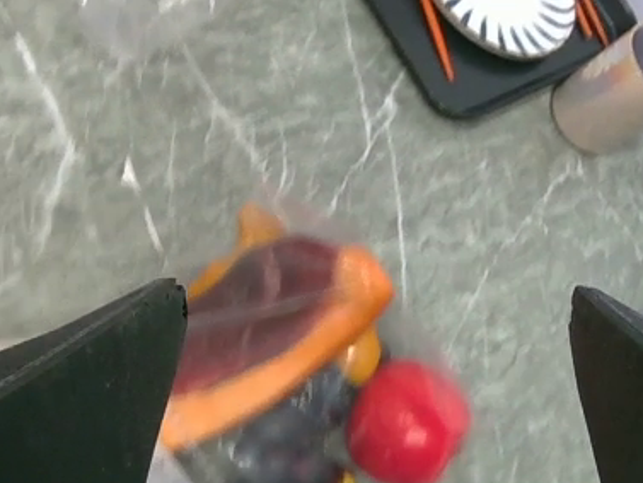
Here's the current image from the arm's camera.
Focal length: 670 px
Prompt: i need the depth for the surface at 449,227
(Unit: metres) Roughly is fine. Leave out the unit.
Response: 0.57

Prompt: i need the depth for the surface at 326,34
(Unit: metres) Roughly is fine. Leave out the unit.
Response: 0.59

Prompt: i need the depth for the surface at 326,118
(Unit: metres) Roughly is fine. Leave out the unit.
Response: 0.56

Prompt: i need the depth for the surface at 336,41
(Unit: metres) Roughly is fine. Leave out the unit.
Response: 0.59

Prompt: i need the depth for the surface at 106,133
(Unit: metres) Roughly is fine. Leave out the unit.
Response: 0.49

Prompt: i need the depth for the surface at 406,395
(Unit: metres) Roughly is fine. Leave out the unit.
Response: 0.40

